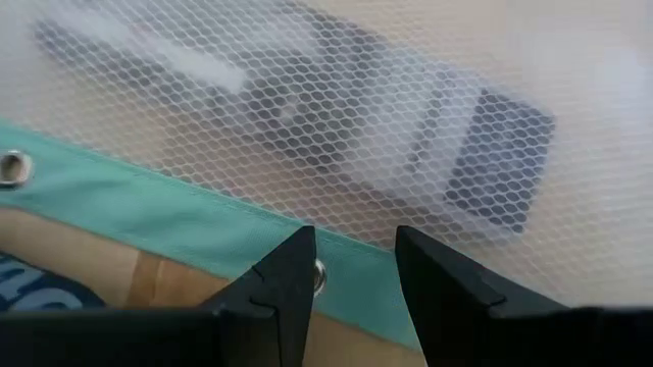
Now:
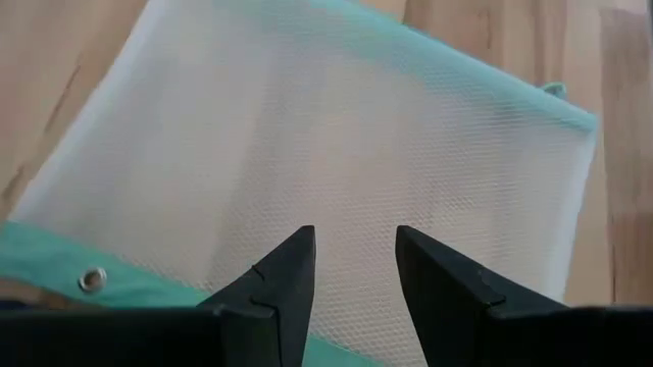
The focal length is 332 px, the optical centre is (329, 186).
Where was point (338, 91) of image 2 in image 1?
out of view
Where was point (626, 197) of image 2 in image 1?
out of view
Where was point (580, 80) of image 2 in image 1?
out of view
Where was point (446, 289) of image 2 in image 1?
on the gripper
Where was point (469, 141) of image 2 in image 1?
out of view
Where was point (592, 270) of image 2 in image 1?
out of view
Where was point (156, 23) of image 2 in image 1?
out of view
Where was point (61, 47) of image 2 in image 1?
out of view
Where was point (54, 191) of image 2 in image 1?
out of view
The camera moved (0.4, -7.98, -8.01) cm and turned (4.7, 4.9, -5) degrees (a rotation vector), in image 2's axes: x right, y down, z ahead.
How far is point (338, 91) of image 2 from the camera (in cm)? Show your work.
Same point in image 1: out of view, so can't triangulate
Depth by eye ≈ 24.3 cm
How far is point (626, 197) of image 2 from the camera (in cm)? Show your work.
Same point in image 1: out of view, so can't triangulate
Depth by eye ≈ 24.9 cm
